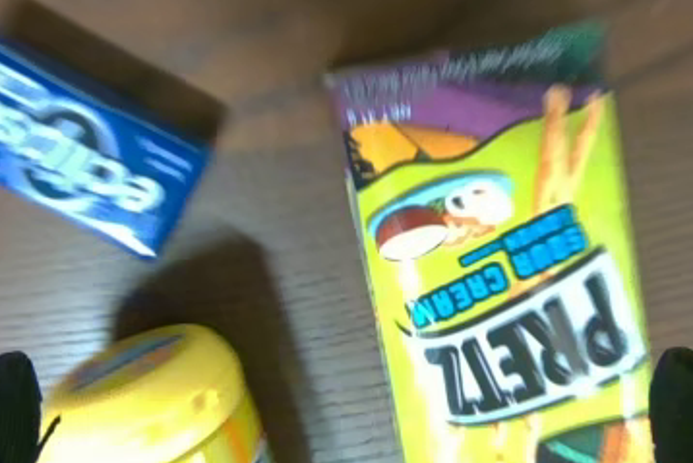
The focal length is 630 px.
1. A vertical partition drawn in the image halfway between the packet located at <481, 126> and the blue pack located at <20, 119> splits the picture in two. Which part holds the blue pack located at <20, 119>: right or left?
left
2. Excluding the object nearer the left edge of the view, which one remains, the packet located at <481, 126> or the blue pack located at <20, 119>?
the packet
